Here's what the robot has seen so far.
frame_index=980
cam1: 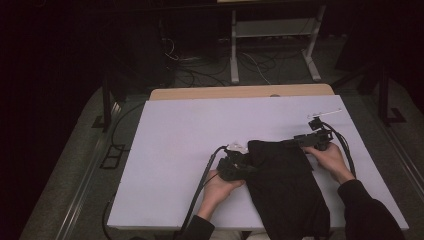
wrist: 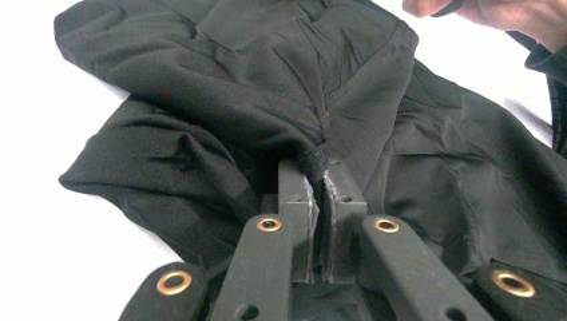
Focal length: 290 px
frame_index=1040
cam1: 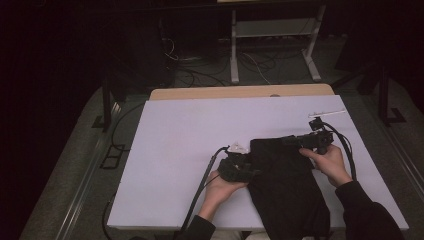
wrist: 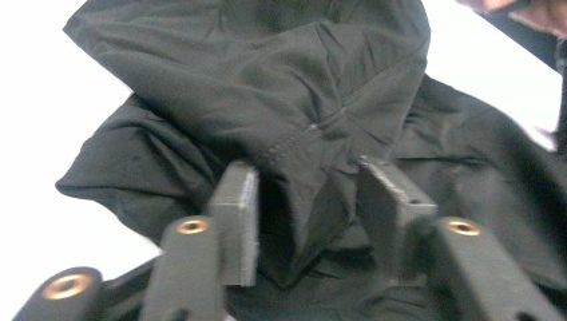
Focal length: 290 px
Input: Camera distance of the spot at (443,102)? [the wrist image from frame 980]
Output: It's 19.8 centimetres away.
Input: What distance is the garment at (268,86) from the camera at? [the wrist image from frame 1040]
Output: Close to 14.0 centimetres.
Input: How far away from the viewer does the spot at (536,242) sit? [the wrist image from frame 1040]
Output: 17.3 centimetres, roughly.
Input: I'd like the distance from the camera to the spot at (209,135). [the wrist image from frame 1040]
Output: It's 10.7 centimetres away.
